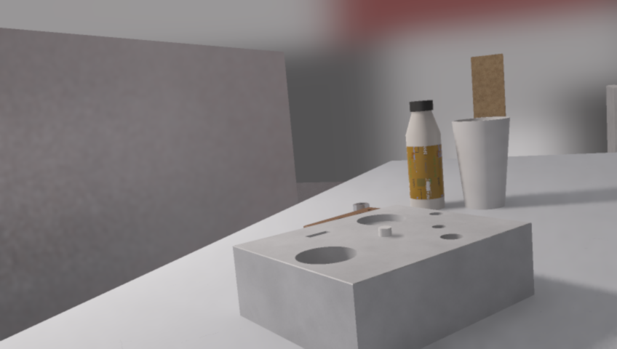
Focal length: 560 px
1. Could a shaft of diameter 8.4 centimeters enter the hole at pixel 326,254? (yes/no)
no
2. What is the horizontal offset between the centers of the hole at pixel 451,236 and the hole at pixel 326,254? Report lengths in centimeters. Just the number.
8.8
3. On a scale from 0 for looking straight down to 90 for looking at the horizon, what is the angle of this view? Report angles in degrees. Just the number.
83
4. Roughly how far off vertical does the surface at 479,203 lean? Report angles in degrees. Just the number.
6
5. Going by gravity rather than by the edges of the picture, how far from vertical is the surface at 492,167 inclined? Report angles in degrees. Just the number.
5
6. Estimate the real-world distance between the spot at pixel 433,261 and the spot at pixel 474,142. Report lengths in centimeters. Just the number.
37.8
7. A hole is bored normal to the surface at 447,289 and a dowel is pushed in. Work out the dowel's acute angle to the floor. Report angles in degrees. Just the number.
0
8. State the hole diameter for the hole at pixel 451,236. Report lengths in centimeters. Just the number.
1.6
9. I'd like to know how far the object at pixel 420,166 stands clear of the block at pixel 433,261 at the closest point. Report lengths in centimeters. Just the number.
22.0
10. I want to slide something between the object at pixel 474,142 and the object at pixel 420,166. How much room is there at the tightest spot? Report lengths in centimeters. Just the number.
1.6
